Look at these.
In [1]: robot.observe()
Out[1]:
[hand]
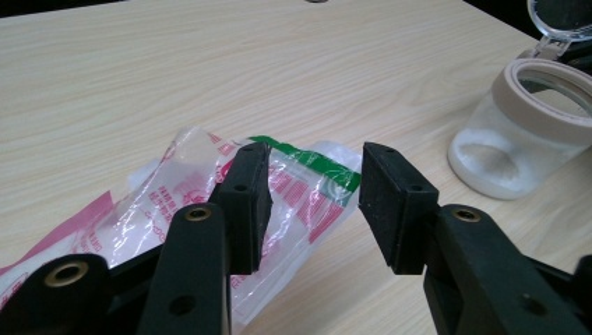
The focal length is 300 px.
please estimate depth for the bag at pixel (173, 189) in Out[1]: 17.5 centimetres
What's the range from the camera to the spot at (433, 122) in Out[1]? 32.4 centimetres
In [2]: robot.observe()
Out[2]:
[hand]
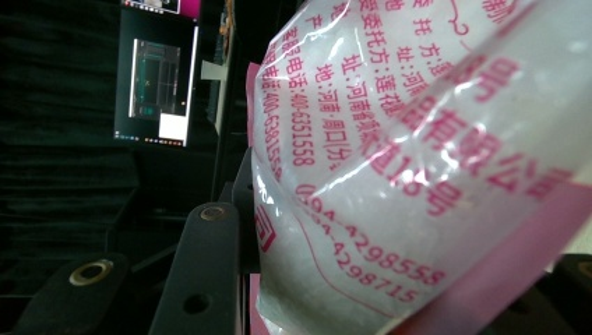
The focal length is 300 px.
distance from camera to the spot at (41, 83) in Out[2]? 160.0 centimetres
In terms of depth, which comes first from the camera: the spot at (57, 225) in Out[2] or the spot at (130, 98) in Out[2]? the spot at (130, 98) in Out[2]
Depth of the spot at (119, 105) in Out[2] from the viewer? 150.7 centimetres
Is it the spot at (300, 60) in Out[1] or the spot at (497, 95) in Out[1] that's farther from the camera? the spot at (300, 60) in Out[1]
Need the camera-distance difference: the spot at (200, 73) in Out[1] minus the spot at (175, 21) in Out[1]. -6.4 centimetres
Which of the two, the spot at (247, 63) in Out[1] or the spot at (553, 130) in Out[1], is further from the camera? the spot at (247, 63) in Out[1]
